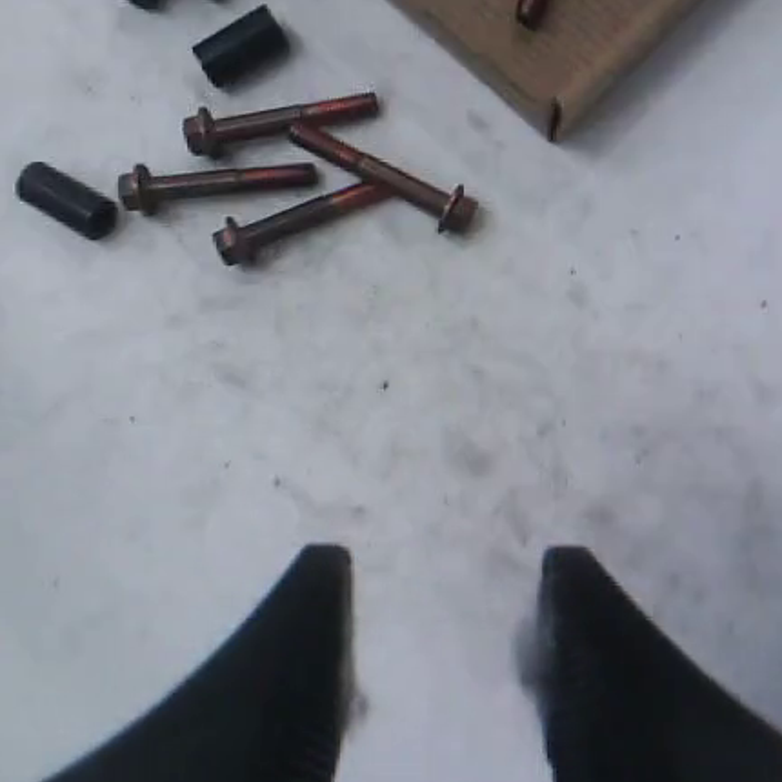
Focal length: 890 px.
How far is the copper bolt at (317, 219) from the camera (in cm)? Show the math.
Actual span ≈ 6.2 cm
Edge pixels: (218, 246), (379, 203)
Apparent span = sqrt((379 - 218)^2 + (246 - 203)^2) = 167 px
Distance = focal length * actual span / apparent span = 890 * 6.2 / 167 = 33.0 cm
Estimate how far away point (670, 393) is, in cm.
32.2
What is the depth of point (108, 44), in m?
0.358
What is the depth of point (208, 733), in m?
0.073
